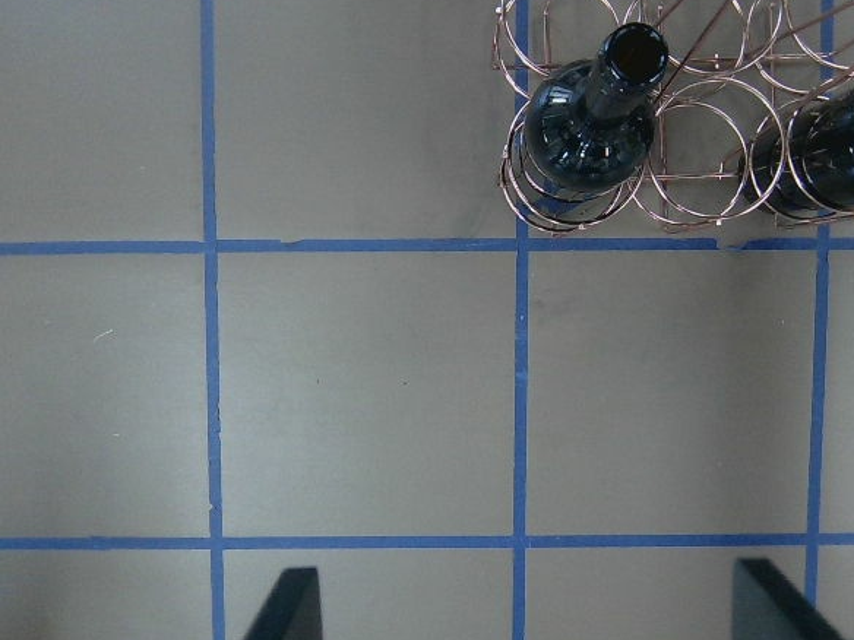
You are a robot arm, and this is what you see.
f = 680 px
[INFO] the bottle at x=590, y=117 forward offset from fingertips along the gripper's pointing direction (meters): 0.19
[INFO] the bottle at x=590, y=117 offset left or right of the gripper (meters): 0.05 right
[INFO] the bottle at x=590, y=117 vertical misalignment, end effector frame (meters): 0.15 up
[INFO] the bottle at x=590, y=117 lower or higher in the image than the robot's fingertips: higher
